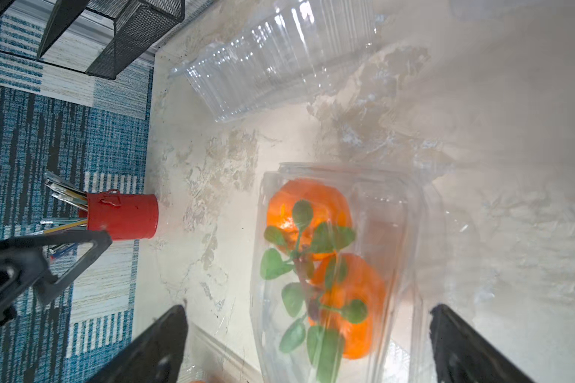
Prompt: To point my fingers straight at the container located at column 358, row 372, up or down in my image?
Response: Down

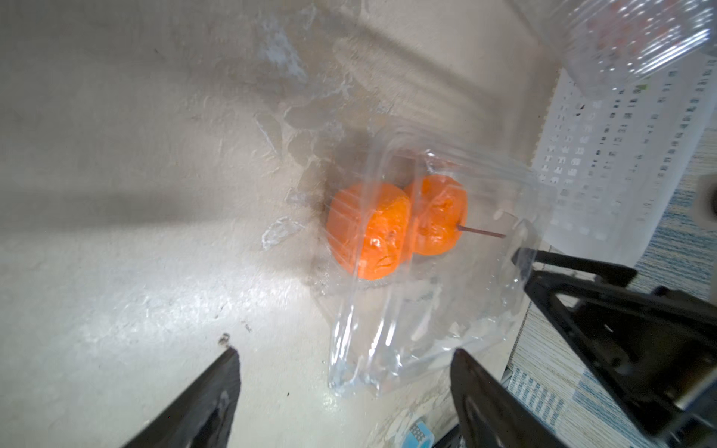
Prompt: To point my fingers straight at the orange located at column 382, row 245, up or down in my image?
Response: Up

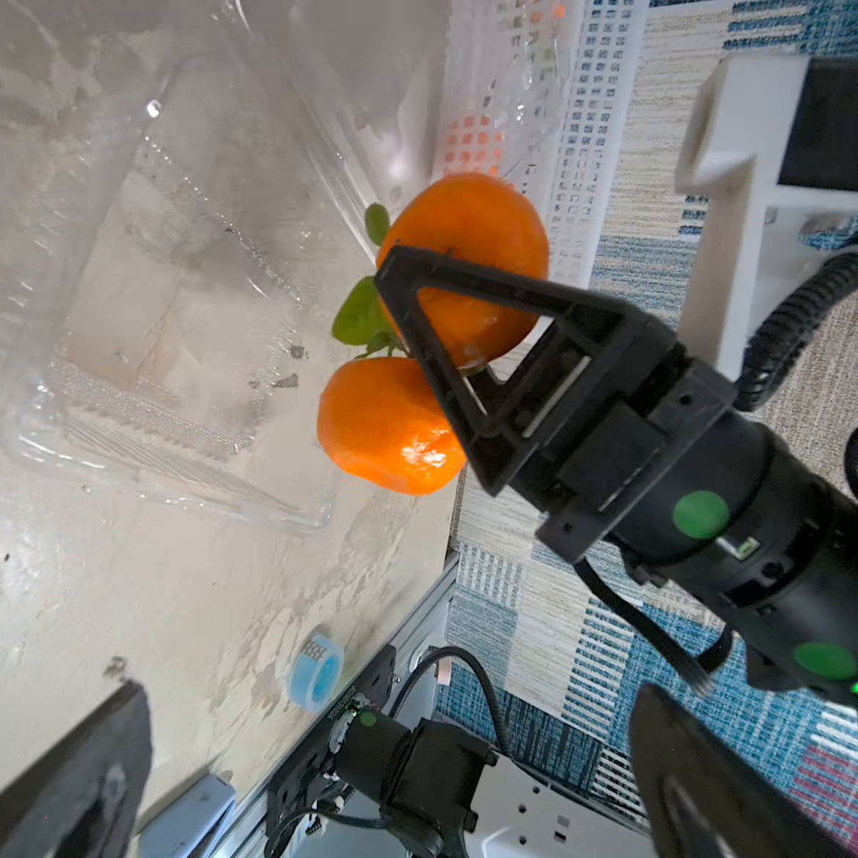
Prompt: To point my fingers straight at the container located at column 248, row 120, up or down in my image?
Response: Up

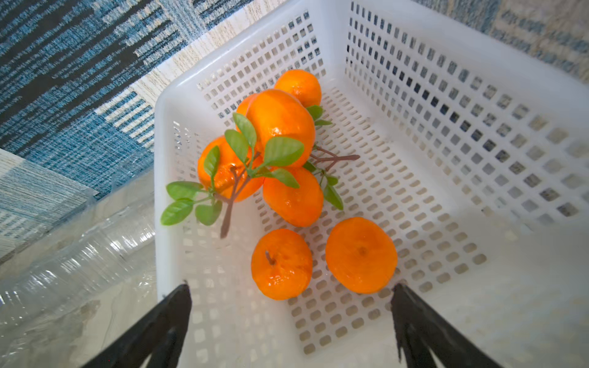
Prompt: To point my fingers straight at the white basket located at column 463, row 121, up or down in my image?
Response: Up

